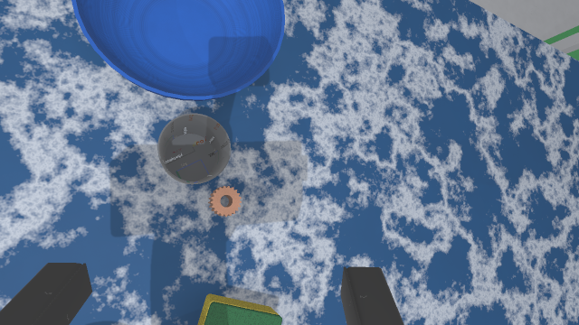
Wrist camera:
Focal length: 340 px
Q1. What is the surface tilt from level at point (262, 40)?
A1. 56°

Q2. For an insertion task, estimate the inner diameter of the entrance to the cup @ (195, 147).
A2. 6 centimetres

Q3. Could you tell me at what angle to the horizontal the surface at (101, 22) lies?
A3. 54°

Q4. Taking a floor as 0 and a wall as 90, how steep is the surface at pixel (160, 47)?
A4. 1°

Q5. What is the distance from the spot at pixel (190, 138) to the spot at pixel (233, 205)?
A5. 8 centimetres

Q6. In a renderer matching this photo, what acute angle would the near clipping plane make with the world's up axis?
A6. 69°

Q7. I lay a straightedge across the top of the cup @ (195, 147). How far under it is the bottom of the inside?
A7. 6 centimetres

